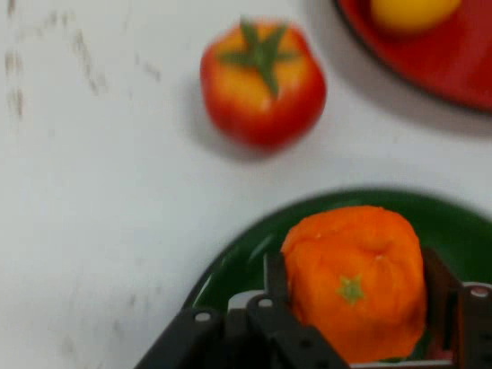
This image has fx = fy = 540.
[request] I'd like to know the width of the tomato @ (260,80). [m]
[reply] About 0.064 m.
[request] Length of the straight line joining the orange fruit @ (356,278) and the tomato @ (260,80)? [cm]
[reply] About 15.2 cm.
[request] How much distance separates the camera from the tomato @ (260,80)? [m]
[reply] About 0.286 m.
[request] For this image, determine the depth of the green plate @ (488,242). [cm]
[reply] About 28.0 cm.
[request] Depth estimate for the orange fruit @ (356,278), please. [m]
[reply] About 0.167 m.
